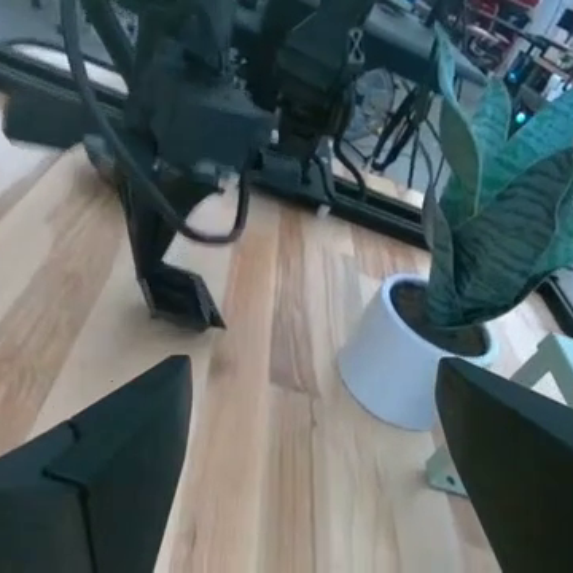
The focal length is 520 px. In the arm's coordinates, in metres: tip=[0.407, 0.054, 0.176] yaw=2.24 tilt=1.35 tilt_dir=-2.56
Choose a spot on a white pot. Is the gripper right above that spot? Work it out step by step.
White pot: at (413, 354)
Going straight down, the gripper lands: below the picture
Error right in the picture ≈ 0.133 m
Error up in the picture ≈ 0.182 m
Picture right, in the arm's axes = (cos(yaw), sin(yaw)) = (cos(2.24), sin(2.24)) = (-0.620, 0.784)
Picture up, in the arm's axes = (-sin(yaw), cos(yaw)) = (-0.784, -0.620)
Move = error right × picture right + error up × picture up = 0.133 × (-0.620, 0.784) + 0.182 × (-0.784, -0.620) = (-0.225, -0.009) m
Goal = tip + move = (0.407, 0.054) + (-0.225, -0.009) = (0.182, 0.045) m
Length of the move = √((-0.225)² + (-0.009)²) = 0.225 m
Lined up (within 0.02 m)? 0.225 ≥ 0.02, so no
